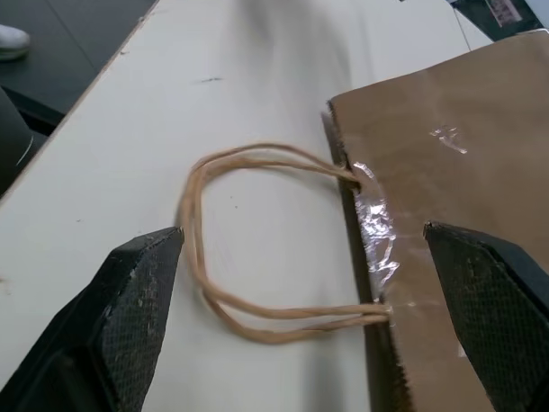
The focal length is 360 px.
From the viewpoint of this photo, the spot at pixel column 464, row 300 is 8.3 cm away.
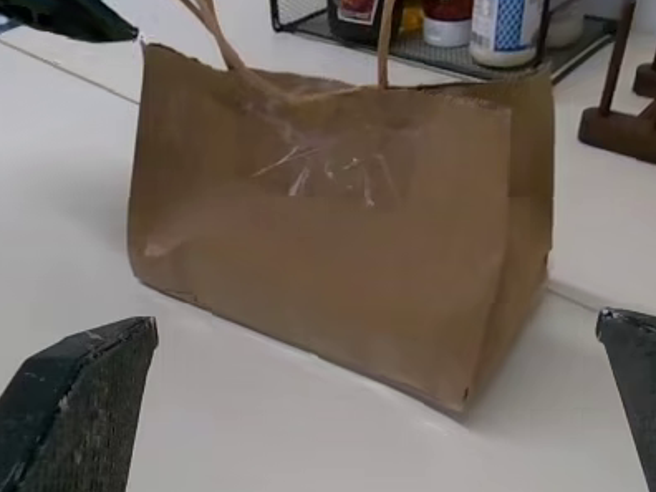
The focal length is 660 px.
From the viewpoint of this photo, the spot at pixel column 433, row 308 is 26.8 cm away.
